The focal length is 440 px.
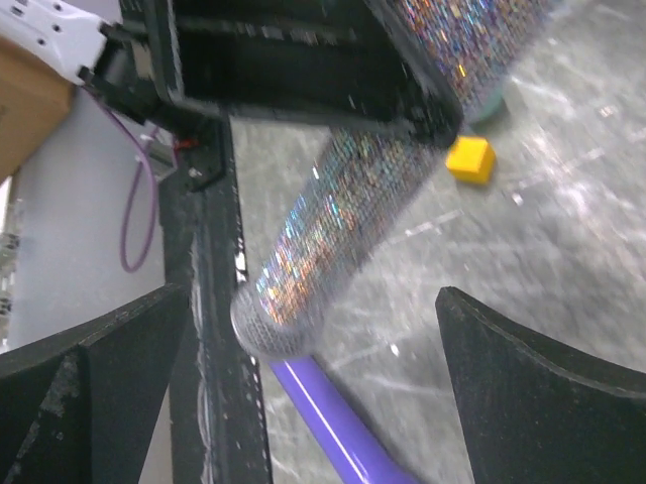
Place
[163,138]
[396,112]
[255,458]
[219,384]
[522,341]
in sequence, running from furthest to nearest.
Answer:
1. [163,138]
2. [219,384]
3. [255,458]
4. [396,112]
5. [522,341]

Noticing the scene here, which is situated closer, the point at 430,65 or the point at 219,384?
the point at 430,65

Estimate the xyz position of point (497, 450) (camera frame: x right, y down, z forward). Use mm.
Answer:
(39, 47, 98)

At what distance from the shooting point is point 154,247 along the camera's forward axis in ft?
1.76

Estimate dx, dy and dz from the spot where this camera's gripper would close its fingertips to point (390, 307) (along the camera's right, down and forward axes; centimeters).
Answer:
(5.8, 3.3, 19.6)

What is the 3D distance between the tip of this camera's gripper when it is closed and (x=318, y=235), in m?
0.03

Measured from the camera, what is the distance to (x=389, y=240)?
362 millimetres

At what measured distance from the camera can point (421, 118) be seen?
117 mm

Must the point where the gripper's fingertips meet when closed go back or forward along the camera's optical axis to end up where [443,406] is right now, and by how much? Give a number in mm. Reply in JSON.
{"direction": "forward", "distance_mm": 153}

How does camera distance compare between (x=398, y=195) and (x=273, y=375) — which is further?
(x=273, y=375)

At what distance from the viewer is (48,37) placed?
395mm

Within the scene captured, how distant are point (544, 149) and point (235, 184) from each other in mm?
311

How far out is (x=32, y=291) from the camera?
27.28 inches

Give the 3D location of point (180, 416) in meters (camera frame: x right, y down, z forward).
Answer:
(-0.142, 0.173, 0.434)

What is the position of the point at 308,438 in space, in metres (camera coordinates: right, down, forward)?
(-0.012, 0.159, 0.354)

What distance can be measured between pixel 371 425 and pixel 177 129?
398 millimetres

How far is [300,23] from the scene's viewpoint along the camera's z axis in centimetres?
11.5

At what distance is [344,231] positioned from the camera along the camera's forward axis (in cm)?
16.1

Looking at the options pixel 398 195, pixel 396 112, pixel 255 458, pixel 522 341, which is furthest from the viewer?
pixel 255 458

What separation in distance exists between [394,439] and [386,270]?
126 millimetres

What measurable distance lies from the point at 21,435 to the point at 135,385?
41 millimetres

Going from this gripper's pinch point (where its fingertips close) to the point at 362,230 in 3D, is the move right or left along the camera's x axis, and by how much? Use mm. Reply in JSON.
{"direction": "right", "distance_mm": 19}

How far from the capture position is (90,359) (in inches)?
3.59

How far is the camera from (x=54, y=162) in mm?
784

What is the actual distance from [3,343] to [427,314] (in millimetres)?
712

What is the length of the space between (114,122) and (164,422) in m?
0.46

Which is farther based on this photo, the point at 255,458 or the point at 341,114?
the point at 255,458
